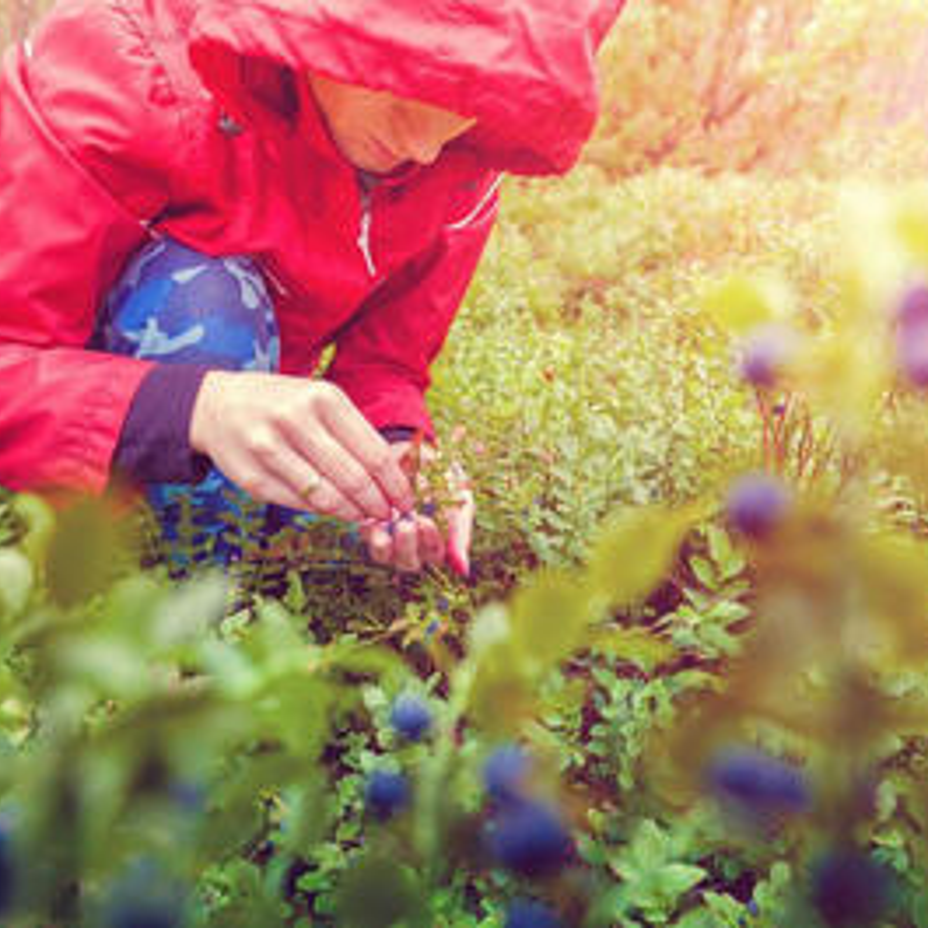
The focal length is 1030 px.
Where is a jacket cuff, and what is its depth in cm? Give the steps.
Pixel: (162, 428)
Endpoints: (148, 481), (176, 365)
Span in pixels = sqrt((176 - 148)^2 + (481 - 365)^2) = 119 px
Real span: about 9.0 cm
Depth = focal length * real span / span in pixels = 1030 * 9.0 / 119 = 77.9 cm
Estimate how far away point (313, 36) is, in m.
0.73
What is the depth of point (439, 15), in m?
0.72
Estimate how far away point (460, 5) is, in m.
0.72
